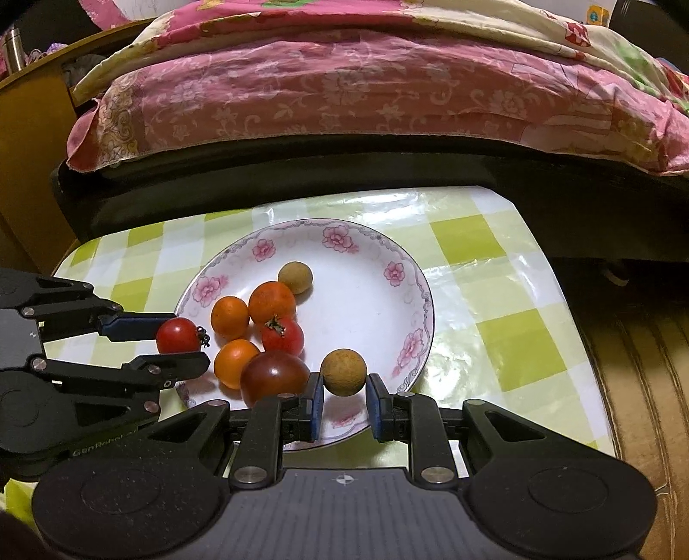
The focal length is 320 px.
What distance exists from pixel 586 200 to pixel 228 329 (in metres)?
0.43

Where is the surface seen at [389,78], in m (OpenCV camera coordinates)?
(0.040, -0.211, 0.243)

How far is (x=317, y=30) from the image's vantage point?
23.6 centimetres

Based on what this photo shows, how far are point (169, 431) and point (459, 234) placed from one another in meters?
0.27

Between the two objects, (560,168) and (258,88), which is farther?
(560,168)

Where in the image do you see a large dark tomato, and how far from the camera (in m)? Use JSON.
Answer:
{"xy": [273, 378], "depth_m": 0.165}

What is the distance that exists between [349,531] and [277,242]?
0.805ft

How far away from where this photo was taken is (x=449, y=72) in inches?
9.16

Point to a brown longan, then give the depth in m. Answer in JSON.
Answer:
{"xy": [344, 372], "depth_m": 0.141}

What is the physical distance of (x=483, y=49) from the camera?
0.737 feet

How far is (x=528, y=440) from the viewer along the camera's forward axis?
68 mm

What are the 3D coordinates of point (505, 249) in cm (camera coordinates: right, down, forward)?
(14.3, -4.9, 26.0)

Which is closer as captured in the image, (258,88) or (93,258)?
(258,88)

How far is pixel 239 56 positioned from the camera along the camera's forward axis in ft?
0.78

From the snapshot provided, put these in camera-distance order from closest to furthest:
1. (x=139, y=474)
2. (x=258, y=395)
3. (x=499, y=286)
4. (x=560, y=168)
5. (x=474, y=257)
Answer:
(x=139, y=474)
(x=258, y=395)
(x=499, y=286)
(x=474, y=257)
(x=560, y=168)

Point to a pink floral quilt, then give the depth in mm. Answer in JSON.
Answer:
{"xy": [344, 86], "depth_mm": 249}

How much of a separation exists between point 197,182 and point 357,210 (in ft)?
0.60

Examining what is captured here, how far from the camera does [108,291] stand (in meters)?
0.28

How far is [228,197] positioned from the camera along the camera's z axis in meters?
0.32

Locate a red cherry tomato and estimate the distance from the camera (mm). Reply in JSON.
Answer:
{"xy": [178, 336], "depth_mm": 176}

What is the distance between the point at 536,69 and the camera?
21.9 cm
